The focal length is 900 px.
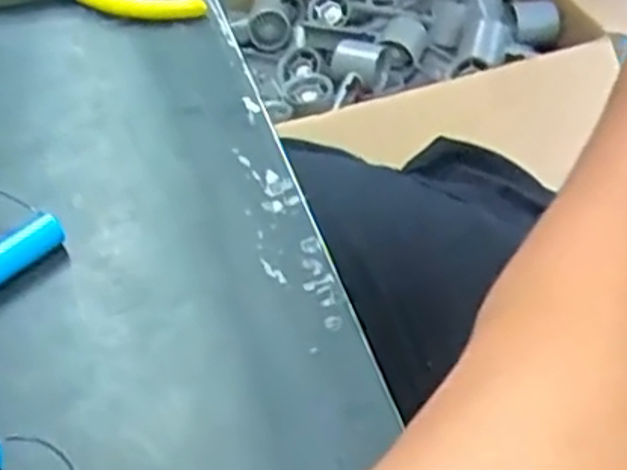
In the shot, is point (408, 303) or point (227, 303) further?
point (408, 303)

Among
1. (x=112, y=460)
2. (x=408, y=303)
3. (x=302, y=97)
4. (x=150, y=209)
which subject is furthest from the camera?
(x=302, y=97)

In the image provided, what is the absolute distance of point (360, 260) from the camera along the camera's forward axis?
17.04 inches

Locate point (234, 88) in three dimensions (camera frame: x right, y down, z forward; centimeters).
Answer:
(-4.0, -7.4, 45.4)

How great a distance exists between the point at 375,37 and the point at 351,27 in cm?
8.3

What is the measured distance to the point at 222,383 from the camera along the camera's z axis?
326 mm

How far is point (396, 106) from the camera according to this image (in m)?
1.029

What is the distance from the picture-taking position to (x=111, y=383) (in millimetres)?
321

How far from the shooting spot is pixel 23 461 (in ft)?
0.964

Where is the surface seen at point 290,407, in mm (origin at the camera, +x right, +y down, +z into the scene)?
(-8, 61, 317)

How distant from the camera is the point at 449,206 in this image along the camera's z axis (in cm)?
46.4

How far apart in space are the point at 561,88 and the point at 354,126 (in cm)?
26.1

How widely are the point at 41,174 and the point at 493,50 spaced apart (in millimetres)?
815

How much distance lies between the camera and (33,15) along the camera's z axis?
52.0 cm

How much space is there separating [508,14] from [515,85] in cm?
20.7

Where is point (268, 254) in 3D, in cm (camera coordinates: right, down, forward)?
(-1.9, 0.8, 37.2)

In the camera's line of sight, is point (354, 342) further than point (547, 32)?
No

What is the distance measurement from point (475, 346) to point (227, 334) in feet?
0.392

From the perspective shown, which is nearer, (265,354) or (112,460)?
(112,460)

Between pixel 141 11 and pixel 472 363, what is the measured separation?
1.115 feet

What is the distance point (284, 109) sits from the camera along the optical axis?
3.538 feet

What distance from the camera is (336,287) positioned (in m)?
0.358

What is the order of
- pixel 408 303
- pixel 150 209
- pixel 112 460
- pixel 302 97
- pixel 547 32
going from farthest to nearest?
pixel 547 32 → pixel 302 97 → pixel 408 303 → pixel 150 209 → pixel 112 460
